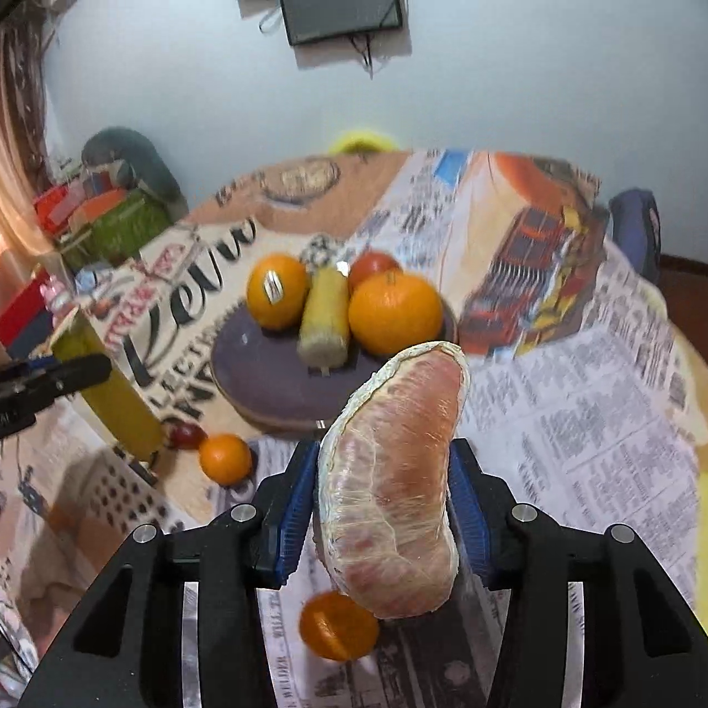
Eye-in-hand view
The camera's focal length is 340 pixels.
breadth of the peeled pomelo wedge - 4 cm.
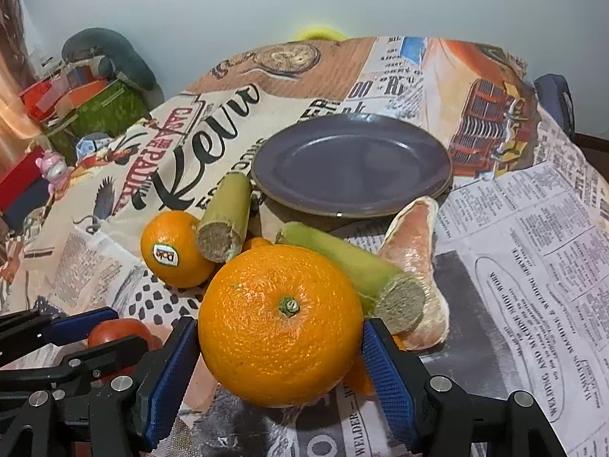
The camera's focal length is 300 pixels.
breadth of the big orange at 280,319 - 6 cm.
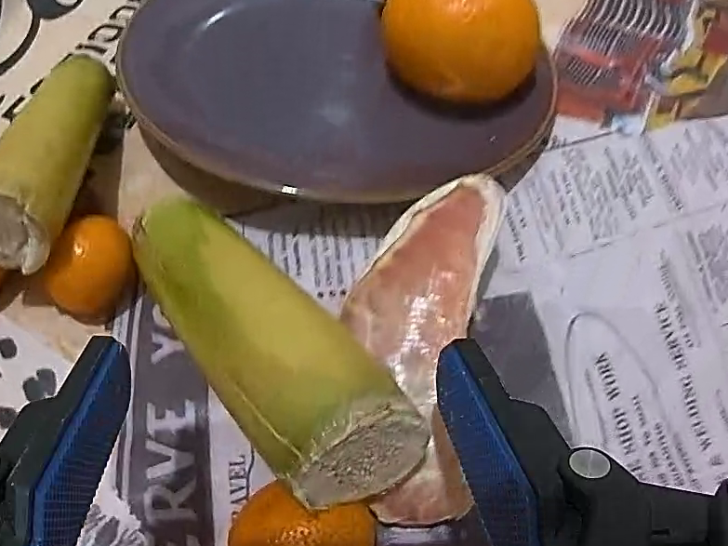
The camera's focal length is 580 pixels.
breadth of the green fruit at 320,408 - 3 cm.
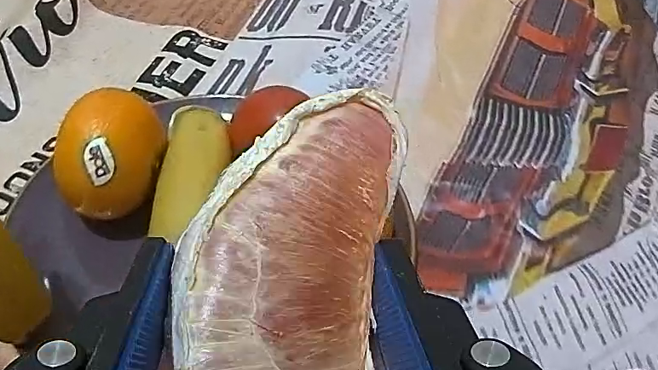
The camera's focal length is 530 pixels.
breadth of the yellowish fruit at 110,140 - 5 cm.
